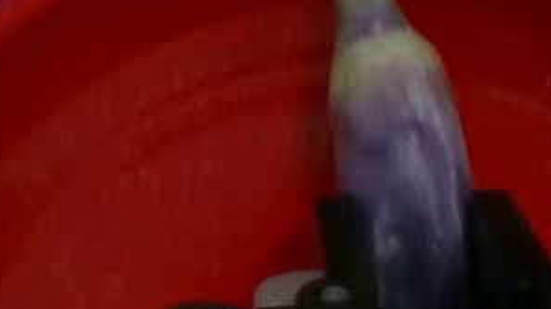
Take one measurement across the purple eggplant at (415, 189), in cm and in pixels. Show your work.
Real size ≈ 2.0 cm
Edges: (356, 198), (470, 182)
Size in pixels = √((470 − 356)² + (198 − 182)²) = 115 px
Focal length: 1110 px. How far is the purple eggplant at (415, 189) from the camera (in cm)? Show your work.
Depth = focal length × real size / size in pixels = 1110 × 2.0 / 115 = 19.3 cm
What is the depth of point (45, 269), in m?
0.249
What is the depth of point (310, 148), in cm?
24.1
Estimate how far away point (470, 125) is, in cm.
23.5
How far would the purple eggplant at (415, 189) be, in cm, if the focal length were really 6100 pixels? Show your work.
Depth = focal length × real size / size in pixels = 6100 × 2.0 / 115 = 106.1 cm
